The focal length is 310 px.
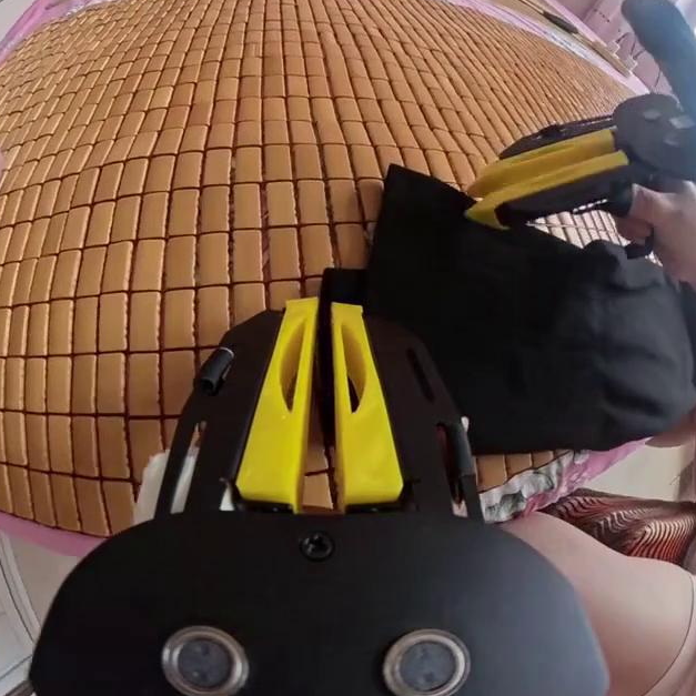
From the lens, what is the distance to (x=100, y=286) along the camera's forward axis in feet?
0.637

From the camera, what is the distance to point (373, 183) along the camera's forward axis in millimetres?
254

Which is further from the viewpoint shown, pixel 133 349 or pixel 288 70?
pixel 288 70

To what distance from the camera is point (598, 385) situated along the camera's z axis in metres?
0.255

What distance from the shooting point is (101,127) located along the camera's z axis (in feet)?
0.715

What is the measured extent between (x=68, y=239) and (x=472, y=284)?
0.352 metres

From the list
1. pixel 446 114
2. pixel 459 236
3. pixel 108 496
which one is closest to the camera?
pixel 108 496

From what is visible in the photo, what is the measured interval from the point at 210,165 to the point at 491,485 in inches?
14.04

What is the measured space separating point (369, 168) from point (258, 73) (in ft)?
0.651

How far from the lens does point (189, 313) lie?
20.4 cm

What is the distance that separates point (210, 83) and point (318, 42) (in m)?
0.177

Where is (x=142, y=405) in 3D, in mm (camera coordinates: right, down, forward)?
(-140, 44, 187)

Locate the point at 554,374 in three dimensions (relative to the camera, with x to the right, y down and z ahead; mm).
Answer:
(182, 29, 244)

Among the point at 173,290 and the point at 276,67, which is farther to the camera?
the point at 276,67

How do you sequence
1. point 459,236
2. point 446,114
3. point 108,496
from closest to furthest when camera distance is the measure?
point 108,496
point 459,236
point 446,114

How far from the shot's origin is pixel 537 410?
0.235 m

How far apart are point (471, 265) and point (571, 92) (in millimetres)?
635

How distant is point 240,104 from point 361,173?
16.0 cm

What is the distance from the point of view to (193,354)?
0.657 feet

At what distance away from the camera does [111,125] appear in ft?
0.715

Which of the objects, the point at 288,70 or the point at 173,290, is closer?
the point at 173,290

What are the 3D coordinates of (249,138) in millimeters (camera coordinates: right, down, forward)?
(-93, -195, 241)

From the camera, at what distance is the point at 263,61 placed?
0.272m
